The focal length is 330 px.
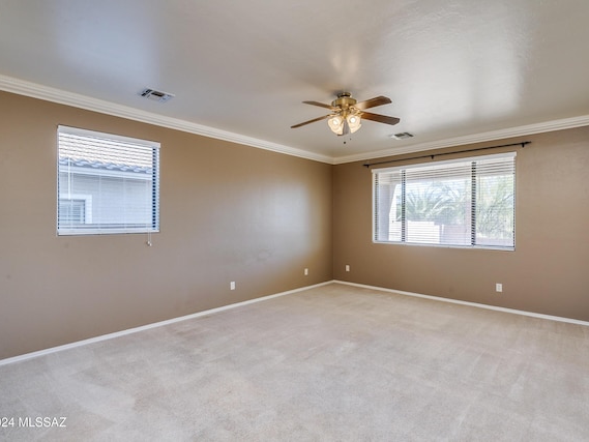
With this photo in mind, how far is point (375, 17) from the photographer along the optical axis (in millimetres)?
2116

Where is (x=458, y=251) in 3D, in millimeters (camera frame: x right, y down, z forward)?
(2535, 465, 5075)

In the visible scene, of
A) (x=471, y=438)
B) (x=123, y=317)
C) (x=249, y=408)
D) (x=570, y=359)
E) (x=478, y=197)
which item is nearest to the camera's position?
(x=471, y=438)

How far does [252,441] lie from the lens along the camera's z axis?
6.72ft

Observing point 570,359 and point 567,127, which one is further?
point 567,127

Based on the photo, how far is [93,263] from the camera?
3.73 metres

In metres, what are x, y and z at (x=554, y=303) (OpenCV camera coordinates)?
(3.36, 1.07, 4.18)

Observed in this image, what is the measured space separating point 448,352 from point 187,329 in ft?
9.47

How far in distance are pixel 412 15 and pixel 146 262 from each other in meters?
3.72

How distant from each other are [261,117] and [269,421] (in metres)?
3.25

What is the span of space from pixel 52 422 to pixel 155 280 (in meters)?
2.03

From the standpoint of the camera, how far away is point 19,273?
3.28 meters

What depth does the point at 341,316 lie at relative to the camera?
14.6ft

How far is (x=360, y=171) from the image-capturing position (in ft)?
20.9

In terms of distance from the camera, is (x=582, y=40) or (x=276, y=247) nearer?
(x=582, y=40)

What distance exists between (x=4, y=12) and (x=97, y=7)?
2.05 ft

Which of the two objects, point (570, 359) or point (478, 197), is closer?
point (570, 359)

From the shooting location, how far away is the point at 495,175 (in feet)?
15.6

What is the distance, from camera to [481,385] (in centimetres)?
261

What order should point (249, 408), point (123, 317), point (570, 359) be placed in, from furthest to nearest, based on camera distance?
point (123, 317) > point (570, 359) > point (249, 408)

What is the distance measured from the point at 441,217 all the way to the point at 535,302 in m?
1.74

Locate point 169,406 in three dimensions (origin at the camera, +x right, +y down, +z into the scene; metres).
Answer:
(-0.89, 1.32, 2.43)

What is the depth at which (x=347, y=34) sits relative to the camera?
232cm
